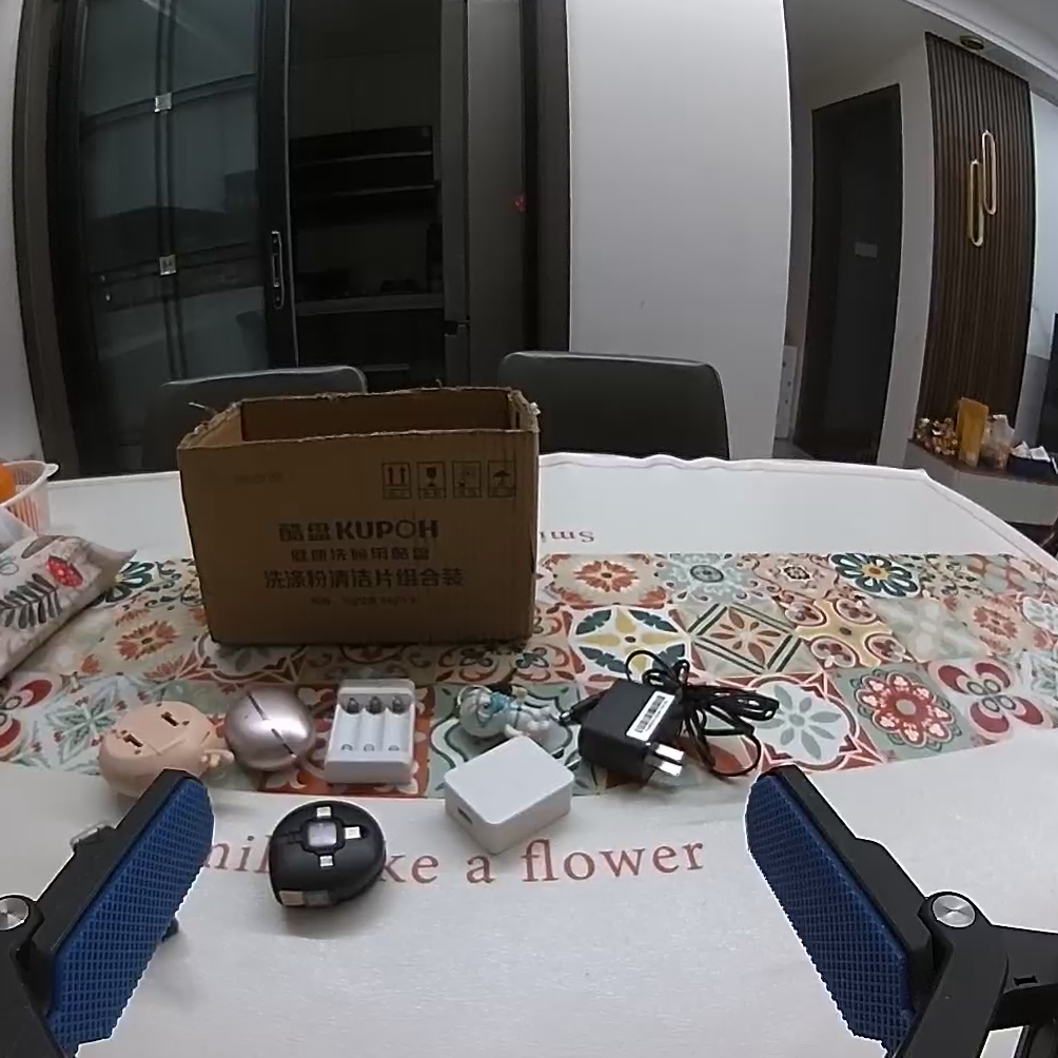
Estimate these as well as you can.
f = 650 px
- Could a parallel gripper set to 150 mm close around the white cube charger?
= yes
- Camera distance of the white cube charger? In millimetres, please. A rough figure will do. Digits only.
= 298
- What's the depth of the small figurine in this frame? In millimetres, please. A rough figure will do. Digits only.
= 353
- Could you figure out which of the open cardboard box and the table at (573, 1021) is farther away?
= open cardboard box
